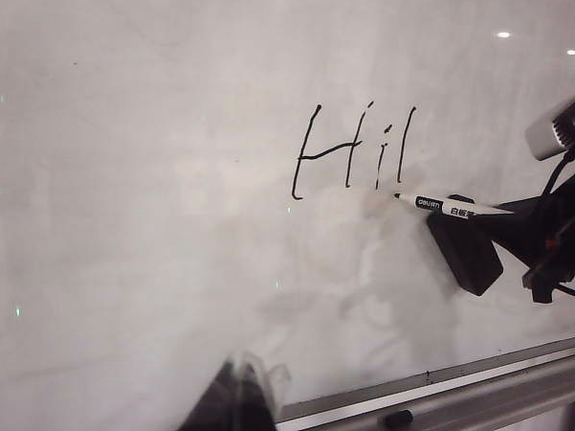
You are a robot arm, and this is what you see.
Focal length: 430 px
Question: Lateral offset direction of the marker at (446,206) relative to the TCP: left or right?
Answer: right

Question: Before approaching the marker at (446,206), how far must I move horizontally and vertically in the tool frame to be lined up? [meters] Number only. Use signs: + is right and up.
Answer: (0.163, -0.120)

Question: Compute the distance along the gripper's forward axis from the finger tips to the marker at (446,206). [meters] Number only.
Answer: 0.289

